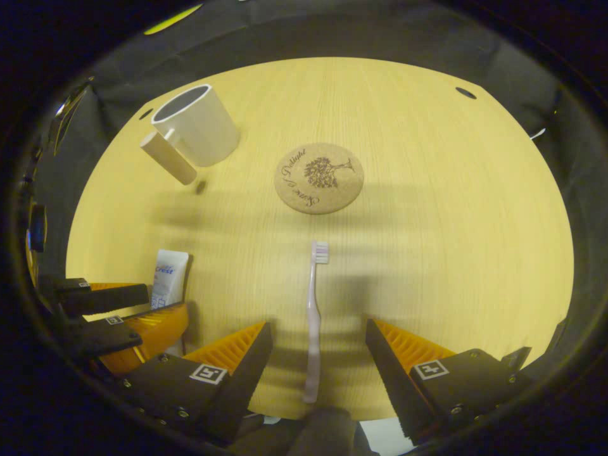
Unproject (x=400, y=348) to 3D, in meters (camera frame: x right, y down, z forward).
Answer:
(0.058, 0.083, 0.093)

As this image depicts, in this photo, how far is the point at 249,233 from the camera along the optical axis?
0.658 feet

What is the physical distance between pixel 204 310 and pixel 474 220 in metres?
0.32

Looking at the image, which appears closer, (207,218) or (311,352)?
(311,352)

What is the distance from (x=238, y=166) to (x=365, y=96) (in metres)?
0.23

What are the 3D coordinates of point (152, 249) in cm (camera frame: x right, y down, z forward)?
(-19.7, 3.0, 20.9)

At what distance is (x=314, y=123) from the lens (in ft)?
0.78

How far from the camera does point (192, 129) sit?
169mm

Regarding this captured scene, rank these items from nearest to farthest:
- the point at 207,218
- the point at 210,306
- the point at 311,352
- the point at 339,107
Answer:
the point at 311,352, the point at 210,306, the point at 207,218, the point at 339,107

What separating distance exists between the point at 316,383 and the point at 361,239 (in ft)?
0.55

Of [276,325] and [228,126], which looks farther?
[228,126]

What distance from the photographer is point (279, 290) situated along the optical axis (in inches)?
7.09

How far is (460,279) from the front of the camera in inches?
6.31

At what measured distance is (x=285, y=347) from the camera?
16.1 centimetres

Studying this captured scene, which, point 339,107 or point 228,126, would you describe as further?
point 339,107

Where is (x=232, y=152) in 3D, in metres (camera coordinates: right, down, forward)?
(-0.095, -0.111, 0.238)

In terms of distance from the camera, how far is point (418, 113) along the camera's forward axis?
0.23m

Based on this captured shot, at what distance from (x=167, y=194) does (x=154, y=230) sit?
58 millimetres

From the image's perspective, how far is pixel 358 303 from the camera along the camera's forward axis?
0.554ft

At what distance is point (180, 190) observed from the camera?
230 mm

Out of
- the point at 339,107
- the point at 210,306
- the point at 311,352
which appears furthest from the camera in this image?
the point at 339,107

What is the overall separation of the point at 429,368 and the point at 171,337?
186 mm

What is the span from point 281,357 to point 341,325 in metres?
0.07
